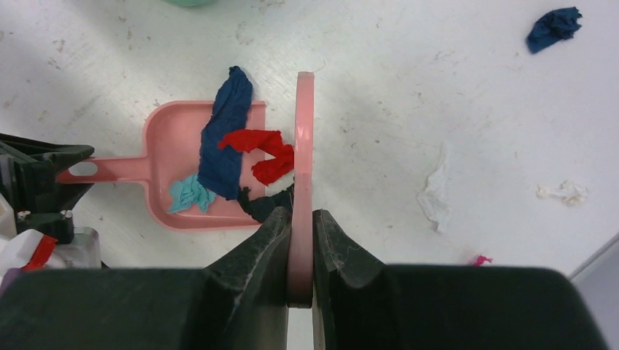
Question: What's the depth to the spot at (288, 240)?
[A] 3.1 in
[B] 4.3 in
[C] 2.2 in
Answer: B

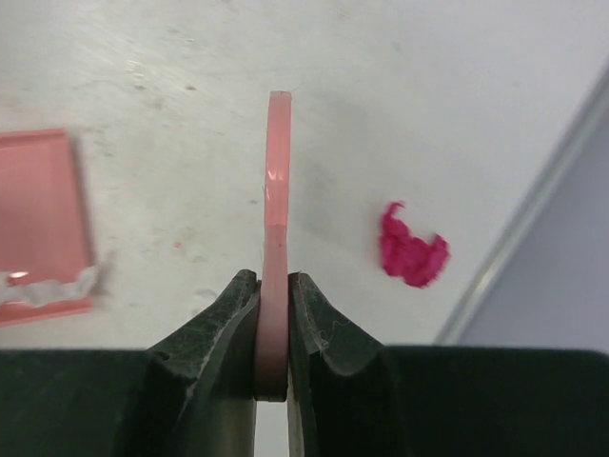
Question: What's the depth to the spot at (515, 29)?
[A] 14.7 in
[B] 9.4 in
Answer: A

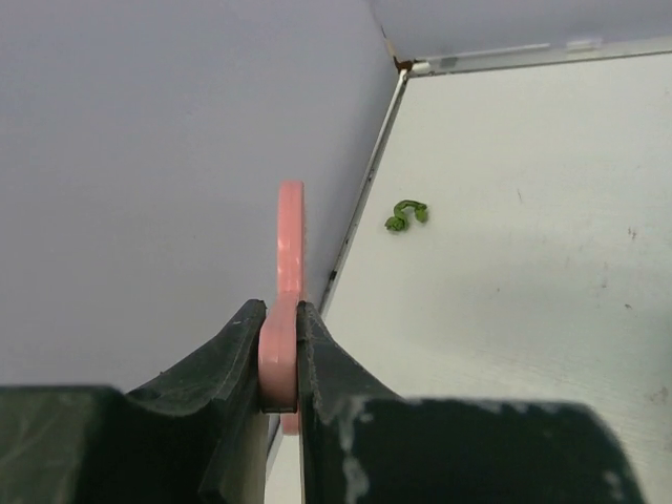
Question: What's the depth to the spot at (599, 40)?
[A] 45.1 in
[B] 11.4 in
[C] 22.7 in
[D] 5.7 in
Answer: C

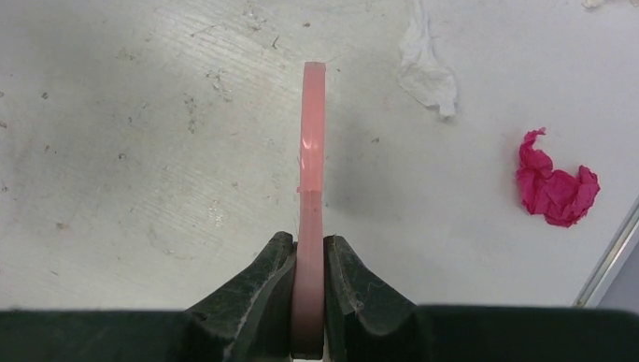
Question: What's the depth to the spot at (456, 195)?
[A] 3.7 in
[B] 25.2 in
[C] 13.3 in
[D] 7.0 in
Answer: C

